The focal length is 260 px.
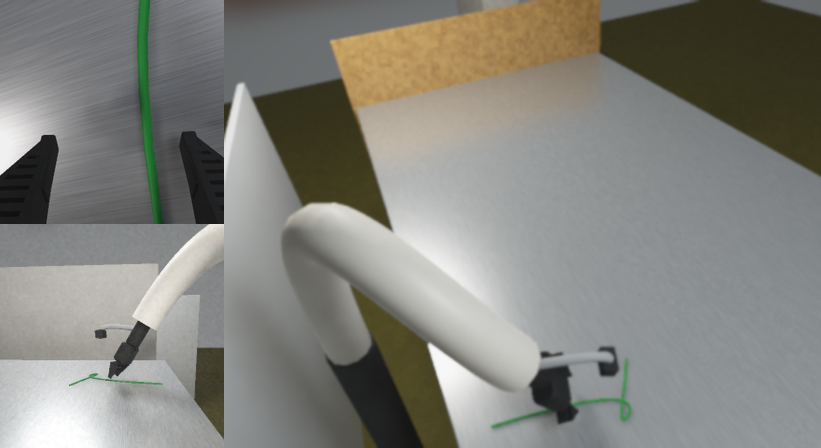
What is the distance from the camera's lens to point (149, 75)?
0.396ft

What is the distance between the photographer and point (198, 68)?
0.114 m

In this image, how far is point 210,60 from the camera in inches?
4.41

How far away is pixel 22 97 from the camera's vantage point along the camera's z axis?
0.141 m

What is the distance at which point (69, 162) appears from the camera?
0.145m

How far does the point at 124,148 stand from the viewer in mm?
135

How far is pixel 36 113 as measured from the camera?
142 mm

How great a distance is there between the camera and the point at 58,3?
0.122 meters

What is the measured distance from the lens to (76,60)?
0.128m
